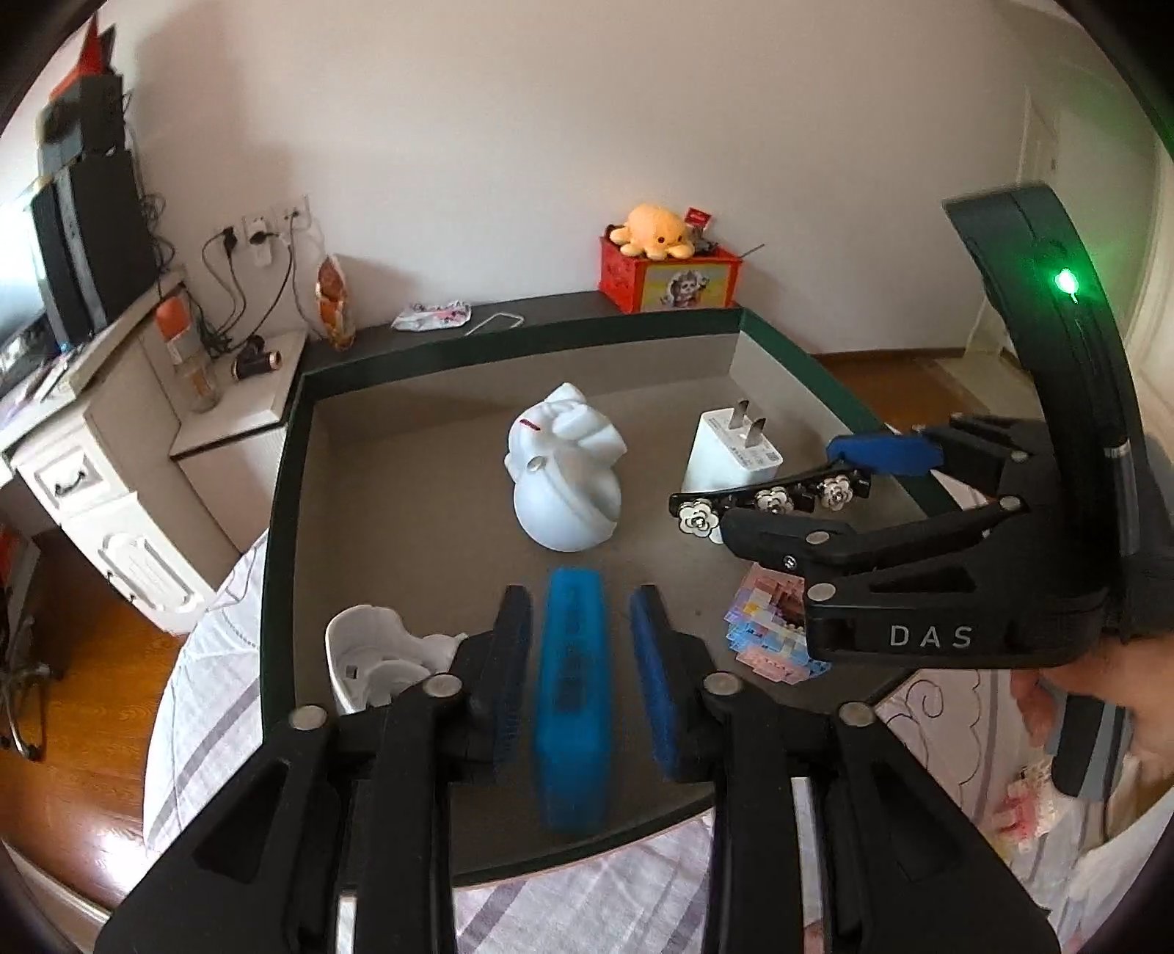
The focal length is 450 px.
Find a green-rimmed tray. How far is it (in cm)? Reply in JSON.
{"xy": [283, 478], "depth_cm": 15.6}
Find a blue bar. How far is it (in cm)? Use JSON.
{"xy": [573, 698], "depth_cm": 13.3}
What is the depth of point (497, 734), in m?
0.066
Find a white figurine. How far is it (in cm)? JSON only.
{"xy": [566, 478], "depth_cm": 17.5}
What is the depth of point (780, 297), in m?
1.422
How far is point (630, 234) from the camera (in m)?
0.963
